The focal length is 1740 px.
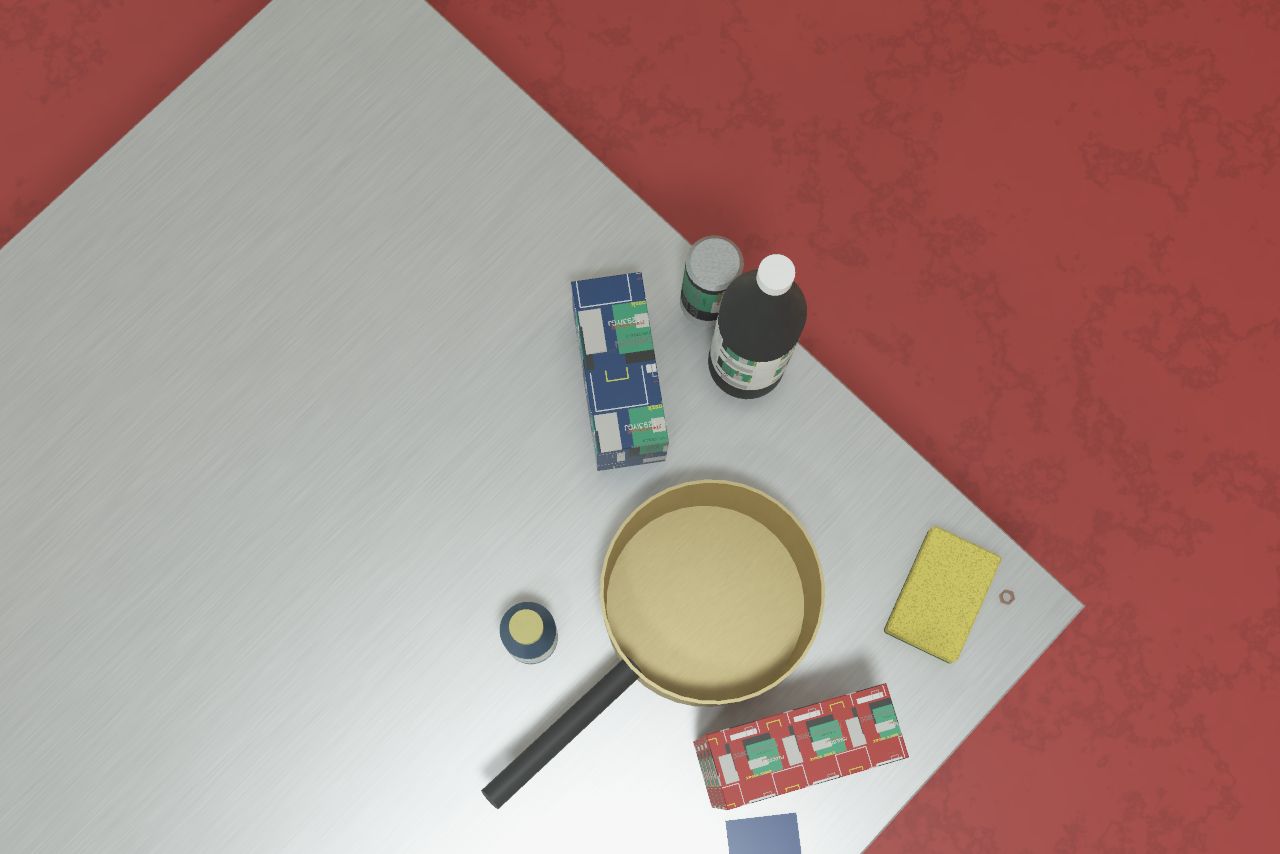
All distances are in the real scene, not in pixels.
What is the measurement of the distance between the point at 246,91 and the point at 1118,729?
1.447m

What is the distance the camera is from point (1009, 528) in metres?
2.443

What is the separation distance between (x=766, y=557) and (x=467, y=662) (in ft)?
0.986

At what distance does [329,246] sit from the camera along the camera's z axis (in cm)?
171.6

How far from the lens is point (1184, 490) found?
2459mm

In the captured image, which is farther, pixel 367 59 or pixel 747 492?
pixel 367 59

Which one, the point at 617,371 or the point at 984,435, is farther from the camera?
the point at 984,435

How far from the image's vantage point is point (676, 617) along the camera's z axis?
1.644m

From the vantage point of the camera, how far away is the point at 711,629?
1.643 meters

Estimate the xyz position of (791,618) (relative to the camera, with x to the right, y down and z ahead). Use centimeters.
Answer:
(14.4, 18.2, 164.6)

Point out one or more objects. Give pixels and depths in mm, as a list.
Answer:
- bottle [757, 329]: 1487 mm
- sponge [942, 595]: 1631 mm

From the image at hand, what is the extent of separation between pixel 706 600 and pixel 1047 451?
38.44 inches

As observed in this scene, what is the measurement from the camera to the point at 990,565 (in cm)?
163.7

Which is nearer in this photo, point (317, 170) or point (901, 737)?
point (901, 737)

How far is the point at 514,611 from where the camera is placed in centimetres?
155.7

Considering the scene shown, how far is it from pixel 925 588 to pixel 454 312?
1.731 ft

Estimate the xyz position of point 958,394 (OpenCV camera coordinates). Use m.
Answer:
(0.455, -0.046, 2.481)

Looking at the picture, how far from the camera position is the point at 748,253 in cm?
251.7
